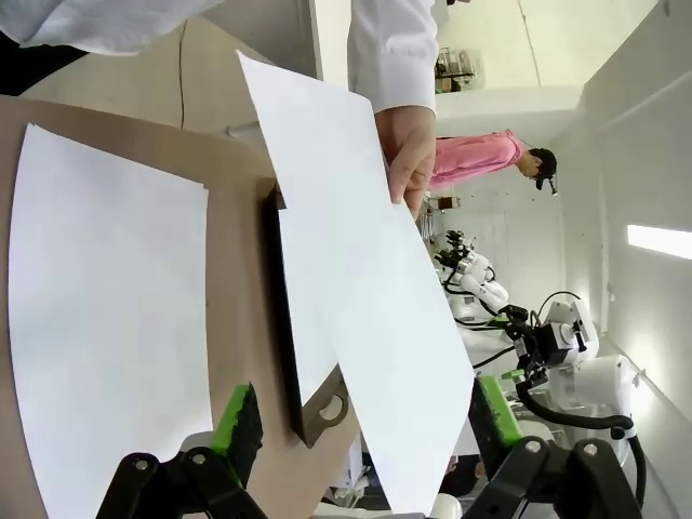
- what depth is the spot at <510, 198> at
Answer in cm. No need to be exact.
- It's roughly 480 centimeters from the lens.
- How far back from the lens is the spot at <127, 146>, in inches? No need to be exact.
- Estimated at 11 inches.
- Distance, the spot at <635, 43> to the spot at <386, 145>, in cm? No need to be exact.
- My estimate is 270 centimeters.
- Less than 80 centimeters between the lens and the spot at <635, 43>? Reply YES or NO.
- NO
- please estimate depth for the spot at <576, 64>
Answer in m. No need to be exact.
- Maybe 3.69 meters.
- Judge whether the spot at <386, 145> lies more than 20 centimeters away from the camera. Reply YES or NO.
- YES
